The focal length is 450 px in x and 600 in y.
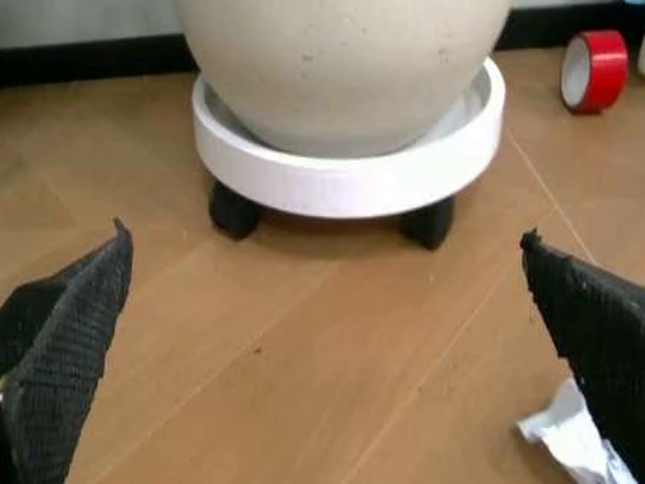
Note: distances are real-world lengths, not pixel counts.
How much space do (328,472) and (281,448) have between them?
0.044 meters

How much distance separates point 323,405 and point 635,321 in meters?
0.344

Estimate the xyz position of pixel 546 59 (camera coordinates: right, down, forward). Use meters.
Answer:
(0.439, -0.270, 0.924)

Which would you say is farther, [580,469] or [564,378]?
[564,378]

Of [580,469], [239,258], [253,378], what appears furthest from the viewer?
[239,258]

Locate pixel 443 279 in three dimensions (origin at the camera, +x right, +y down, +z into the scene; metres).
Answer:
(0.135, 0.032, 0.522)

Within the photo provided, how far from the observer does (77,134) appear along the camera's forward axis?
0.771m

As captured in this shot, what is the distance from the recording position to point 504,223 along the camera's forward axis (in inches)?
23.10

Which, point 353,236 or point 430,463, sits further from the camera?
point 353,236

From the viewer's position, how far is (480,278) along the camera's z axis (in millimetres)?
524

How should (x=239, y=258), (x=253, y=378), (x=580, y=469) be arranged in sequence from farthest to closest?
(x=239, y=258) > (x=253, y=378) > (x=580, y=469)

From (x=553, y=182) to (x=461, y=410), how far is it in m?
0.350

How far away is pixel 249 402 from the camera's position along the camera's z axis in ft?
1.363

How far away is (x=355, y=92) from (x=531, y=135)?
1.358 ft

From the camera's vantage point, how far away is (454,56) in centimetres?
44.4

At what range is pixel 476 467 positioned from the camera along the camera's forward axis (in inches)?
14.89

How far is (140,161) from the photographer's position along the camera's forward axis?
0.702 m

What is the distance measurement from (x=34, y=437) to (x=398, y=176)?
43.2 cm

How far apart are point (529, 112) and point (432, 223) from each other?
13.86 inches

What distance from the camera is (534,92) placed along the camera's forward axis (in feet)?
2.729

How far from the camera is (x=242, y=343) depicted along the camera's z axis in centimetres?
46.0

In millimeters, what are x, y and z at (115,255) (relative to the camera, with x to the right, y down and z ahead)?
(-52, 3, 108)

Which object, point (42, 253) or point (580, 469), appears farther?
point (42, 253)
